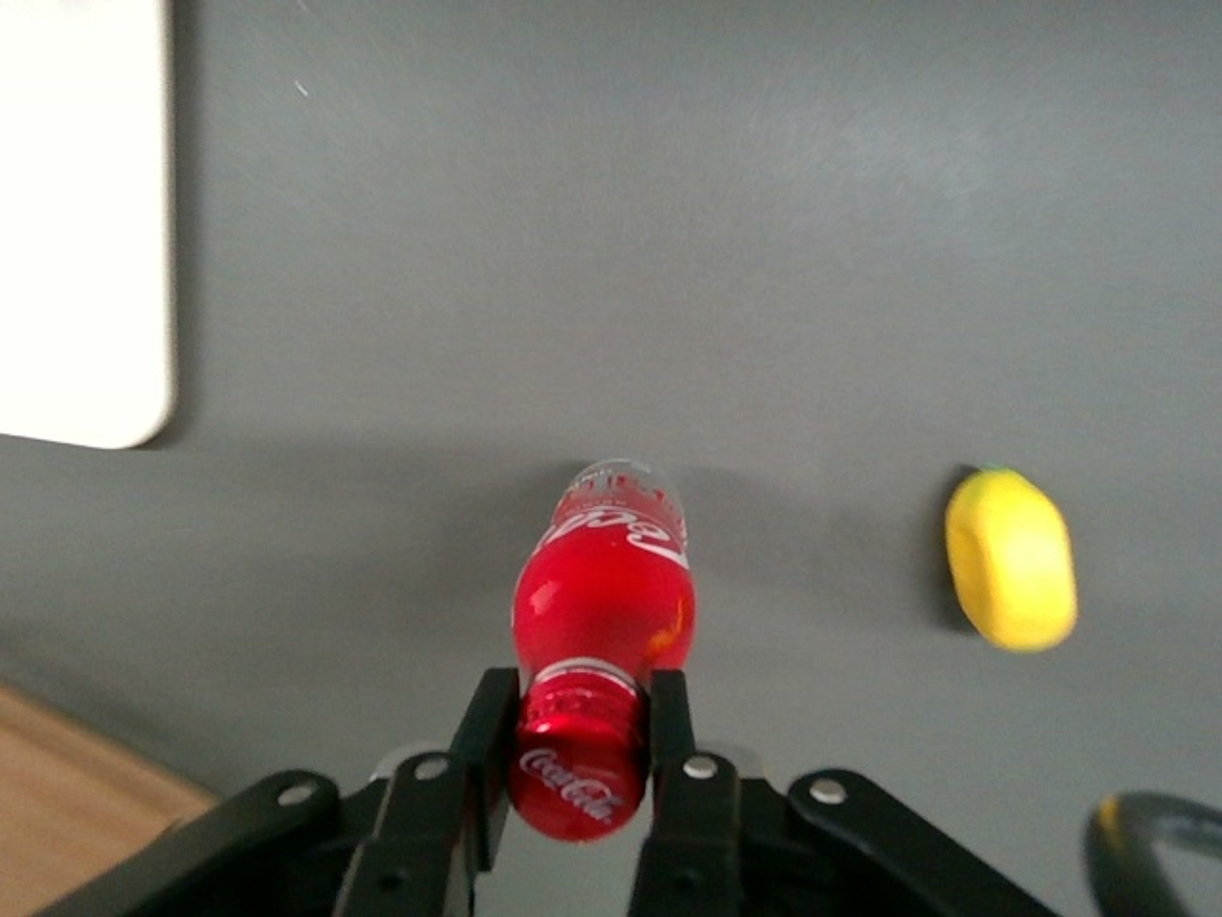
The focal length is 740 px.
Question: What distance separates the lemon at pixel (1007, 533) from the bottle at pixel (604, 597)?
[1] 378 millimeters
[2] 232 millimeters
Answer: [2] 232 millimeters

Question: Of the two, the bottle and the lemon, which one is farther back?
[1] the lemon
[2] the bottle
Answer: [1] the lemon

Question: What size is the lemon along its longest edge?
[1] 48 millimeters
[2] 138 millimeters
[3] 82 millimeters
Answer: [3] 82 millimeters

